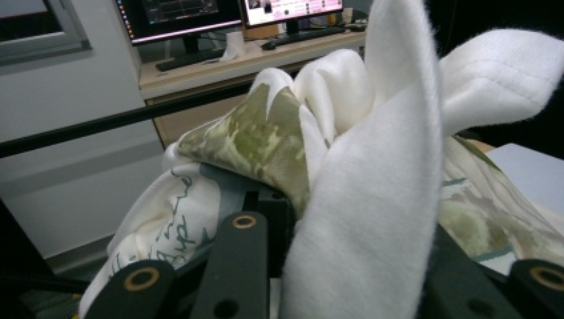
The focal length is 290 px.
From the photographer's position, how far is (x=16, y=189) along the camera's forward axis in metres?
1.15

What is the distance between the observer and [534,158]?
0.57 metres

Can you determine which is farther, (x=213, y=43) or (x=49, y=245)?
(x=213, y=43)

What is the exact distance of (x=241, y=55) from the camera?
1411 millimetres

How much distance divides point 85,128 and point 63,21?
42.2 cm

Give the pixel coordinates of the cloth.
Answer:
(346, 165)

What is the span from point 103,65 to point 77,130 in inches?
13.12

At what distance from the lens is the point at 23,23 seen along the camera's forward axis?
3.198 ft

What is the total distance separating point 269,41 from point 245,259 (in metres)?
1.59

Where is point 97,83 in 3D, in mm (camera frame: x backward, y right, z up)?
(-1107, -709, 294)

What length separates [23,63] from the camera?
100.2 centimetres

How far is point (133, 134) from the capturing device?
4.092 ft

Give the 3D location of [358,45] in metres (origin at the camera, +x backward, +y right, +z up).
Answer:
(-1.413, 0.382, 0.557)

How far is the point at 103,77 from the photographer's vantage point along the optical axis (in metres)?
1.11

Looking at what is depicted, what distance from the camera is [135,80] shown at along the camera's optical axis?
3.783ft

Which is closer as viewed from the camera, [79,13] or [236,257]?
[236,257]

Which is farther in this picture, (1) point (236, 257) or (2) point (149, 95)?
(2) point (149, 95)

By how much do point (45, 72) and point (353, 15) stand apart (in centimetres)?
176.8
